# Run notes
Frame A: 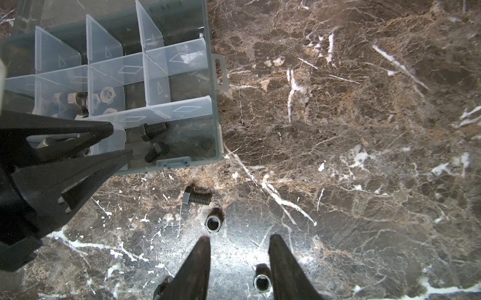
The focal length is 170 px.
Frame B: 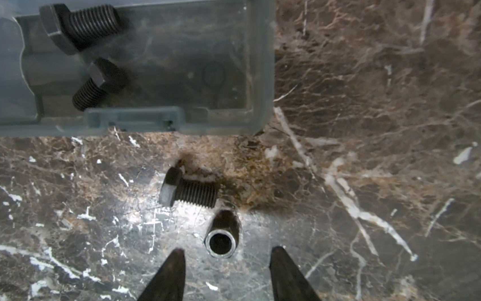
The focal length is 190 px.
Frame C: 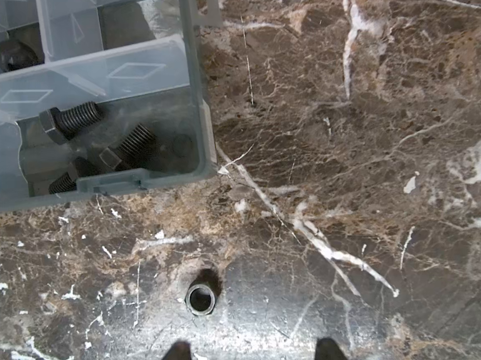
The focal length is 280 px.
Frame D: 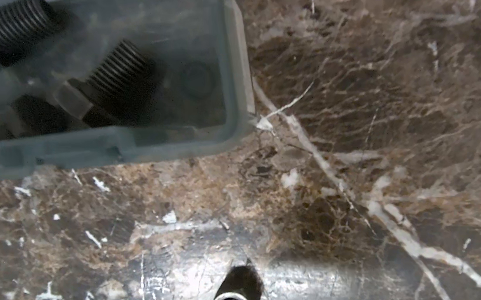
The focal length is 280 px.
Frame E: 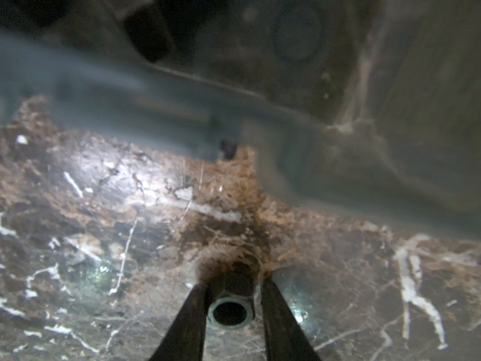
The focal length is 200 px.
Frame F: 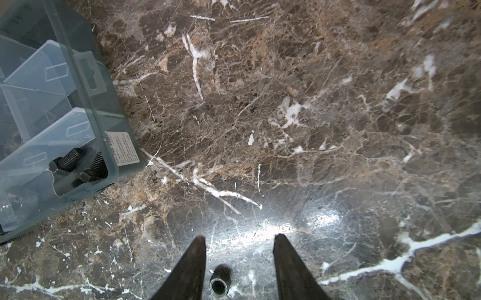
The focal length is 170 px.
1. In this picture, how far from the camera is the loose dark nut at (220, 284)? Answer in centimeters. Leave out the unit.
18.6
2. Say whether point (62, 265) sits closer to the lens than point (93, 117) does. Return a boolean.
False
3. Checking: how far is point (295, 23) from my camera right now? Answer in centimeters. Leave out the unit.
16.3
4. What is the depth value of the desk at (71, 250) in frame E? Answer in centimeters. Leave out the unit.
8.7
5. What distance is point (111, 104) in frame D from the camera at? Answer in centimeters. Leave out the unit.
12.9
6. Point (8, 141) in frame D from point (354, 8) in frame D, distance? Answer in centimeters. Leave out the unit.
12.7
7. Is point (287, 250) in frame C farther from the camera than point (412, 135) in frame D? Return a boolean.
True
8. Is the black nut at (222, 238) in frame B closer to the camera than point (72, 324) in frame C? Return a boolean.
True
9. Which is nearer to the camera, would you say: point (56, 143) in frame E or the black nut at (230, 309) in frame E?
point (56, 143) in frame E
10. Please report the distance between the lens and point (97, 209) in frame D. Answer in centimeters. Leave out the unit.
15.1
